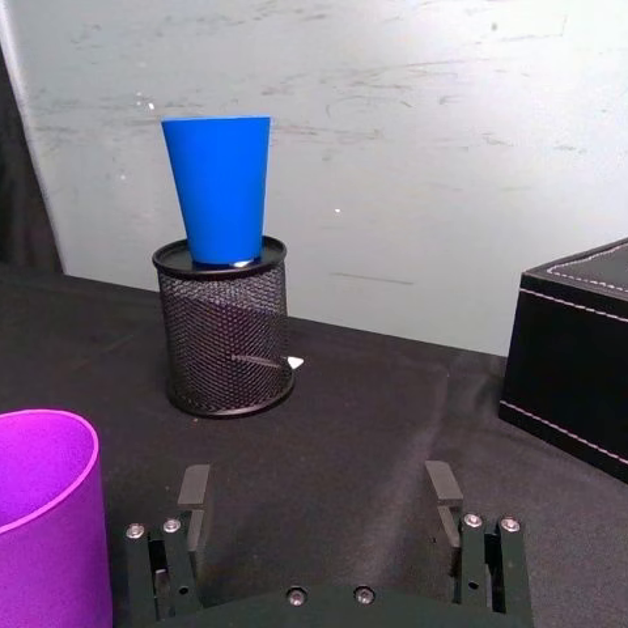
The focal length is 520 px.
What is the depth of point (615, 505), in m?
0.248
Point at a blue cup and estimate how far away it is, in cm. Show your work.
Pixel: (217, 153)
Endpoints: (178, 192), (265, 190)
Size in the image = sqrt((265 - 178)^2 + (192 - 190)^2) = 87 px
Actual size ≈ 5.0 cm
Distance from the camera = focal length * actual size / size in the image = 520 * 5.0 / 87 = 29.9 cm
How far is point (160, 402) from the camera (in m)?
0.351
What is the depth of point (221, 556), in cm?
22.7
